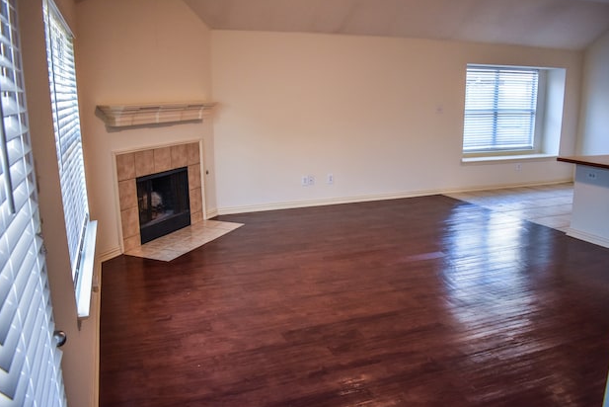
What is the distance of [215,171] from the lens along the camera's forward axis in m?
5.41

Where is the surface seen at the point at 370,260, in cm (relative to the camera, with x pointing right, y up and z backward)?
(57, -49, -404)

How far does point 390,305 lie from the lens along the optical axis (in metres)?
3.18

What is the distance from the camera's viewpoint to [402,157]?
6367 millimetres

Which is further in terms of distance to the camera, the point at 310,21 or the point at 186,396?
the point at 310,21

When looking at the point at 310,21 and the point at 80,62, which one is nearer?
the point at 80,62

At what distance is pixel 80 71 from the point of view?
12.2ft

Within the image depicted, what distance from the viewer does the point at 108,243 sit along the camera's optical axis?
4016 millimetres

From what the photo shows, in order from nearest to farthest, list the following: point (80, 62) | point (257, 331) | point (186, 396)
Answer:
1. point (186, 396)
2. point (257, 331)
3. point (80, 62)

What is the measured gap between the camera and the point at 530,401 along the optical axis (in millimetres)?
2198

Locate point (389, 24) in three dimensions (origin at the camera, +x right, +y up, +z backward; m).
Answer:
(1.02, 2.15, -5.64)

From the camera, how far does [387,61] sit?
597 centimetres

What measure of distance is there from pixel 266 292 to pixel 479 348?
57.3 inches

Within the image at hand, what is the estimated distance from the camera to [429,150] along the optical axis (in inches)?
257

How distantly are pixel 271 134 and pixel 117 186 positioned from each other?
6.86 feet

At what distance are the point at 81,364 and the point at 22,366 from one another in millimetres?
1054

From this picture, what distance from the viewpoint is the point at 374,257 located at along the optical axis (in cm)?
412

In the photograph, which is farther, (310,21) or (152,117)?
(310,21)

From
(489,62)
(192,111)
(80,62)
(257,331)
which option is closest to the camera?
(257,331)

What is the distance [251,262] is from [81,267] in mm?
1782

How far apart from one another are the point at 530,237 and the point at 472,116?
9.61 feet

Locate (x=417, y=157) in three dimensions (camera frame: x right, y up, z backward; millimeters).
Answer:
(1544, 630, -6455)

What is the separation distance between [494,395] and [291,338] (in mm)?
1108
